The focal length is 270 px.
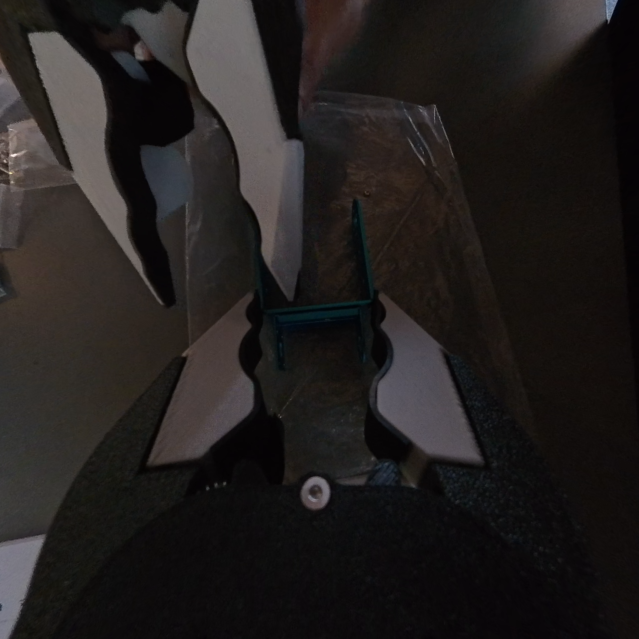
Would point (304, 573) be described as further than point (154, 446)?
No

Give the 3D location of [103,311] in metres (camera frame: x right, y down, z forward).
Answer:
(-0.127, -0.005, 0.158)

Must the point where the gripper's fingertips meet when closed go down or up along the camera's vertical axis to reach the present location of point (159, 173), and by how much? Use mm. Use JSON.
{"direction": "up", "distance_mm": 57}

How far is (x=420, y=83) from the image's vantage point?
19.4cm

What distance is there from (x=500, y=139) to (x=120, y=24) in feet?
0.70

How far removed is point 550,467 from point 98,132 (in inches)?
9.71

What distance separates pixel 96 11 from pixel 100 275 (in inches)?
4.82

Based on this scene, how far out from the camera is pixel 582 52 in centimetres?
19.8

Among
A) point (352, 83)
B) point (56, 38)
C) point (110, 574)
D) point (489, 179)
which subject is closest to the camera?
point (110, 574)

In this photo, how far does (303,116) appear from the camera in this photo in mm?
189

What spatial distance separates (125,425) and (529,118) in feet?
0.92

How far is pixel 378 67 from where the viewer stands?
0.20 meters

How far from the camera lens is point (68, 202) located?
0.575 ft

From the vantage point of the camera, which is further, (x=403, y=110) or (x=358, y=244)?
(x=403, y=110)

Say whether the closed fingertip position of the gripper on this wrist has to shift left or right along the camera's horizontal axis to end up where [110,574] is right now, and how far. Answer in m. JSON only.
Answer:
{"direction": "left", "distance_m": 0.033}

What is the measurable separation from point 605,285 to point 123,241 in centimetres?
25.6

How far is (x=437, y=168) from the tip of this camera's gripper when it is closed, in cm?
11.8

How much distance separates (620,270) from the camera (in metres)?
0.16

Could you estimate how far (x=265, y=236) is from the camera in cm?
10.6

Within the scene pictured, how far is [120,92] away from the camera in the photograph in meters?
0.10

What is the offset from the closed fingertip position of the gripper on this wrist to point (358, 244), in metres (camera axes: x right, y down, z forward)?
(0.022, -0.028, 0.000)

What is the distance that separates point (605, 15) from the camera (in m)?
0.21

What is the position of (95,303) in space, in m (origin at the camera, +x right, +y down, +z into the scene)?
(-0.133, -0.009, 0.159)

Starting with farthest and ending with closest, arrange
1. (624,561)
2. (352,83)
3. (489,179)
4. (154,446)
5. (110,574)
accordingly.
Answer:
(352,83)
(489,179)
(624,561)
(154,446)
(110,574)

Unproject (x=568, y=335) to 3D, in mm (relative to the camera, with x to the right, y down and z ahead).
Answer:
(139, 9, 150)

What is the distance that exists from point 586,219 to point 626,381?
0.321ft

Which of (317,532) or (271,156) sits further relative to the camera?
(271,156)
